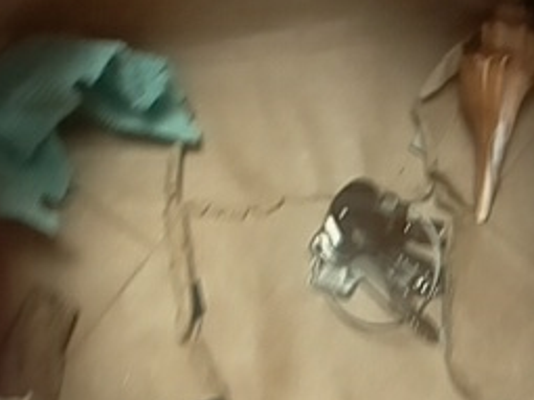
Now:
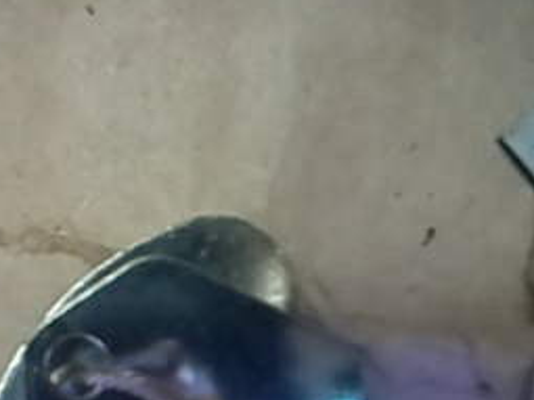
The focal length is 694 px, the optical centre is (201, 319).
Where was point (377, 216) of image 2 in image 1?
[389, 169]
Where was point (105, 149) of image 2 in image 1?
[324, 172]
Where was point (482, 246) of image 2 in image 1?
[414, 168]
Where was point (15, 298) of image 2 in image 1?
[314, 210]
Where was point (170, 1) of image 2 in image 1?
[328, 136]
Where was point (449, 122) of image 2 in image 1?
[398, 144]
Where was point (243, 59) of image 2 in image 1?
[348, 144]
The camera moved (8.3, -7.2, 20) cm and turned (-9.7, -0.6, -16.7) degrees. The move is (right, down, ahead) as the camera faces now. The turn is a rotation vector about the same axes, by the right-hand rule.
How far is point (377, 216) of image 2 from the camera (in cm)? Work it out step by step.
In image 1: (389, 169)
Lens distortion: small
Corrected for the turn = (389, 169) rotated by (9.7, 0.6, 16.7) degrees = (460, 107)
Disparity in y = 107 − 216 = -109 px
Pixels from centre = 107 − 319 = -212 px
Depth = (focal length × move down − pixels from centre × move ahead) ÷ disparity = (694 × (-7.2) − (-212) × 20) ÷ (-109) = (-4996.8 − (-4240)) ÷ (-109) = -756.8 ÷ (-109) = 6.9 cm
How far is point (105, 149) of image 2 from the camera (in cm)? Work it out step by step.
In image 1: (324, 172)
Lens distortion: small
Corrected for the turn = (324, 172) rotated by (9.7, 0.6, 16.7) degrees = (394, 91)
Disparity in x = 394 − 105 = 289 px
Pixels from centre = 394 − 201 = 193 px
Depth = (focal length × move right − pixels from centre × move ahead) ÷ disparity = (694 × 8.3 − 193 × 20) ÷ 289 = (5760.2 − 3860) ÷ 289 = 1900.2 ÷ 289 = 6.6 cm
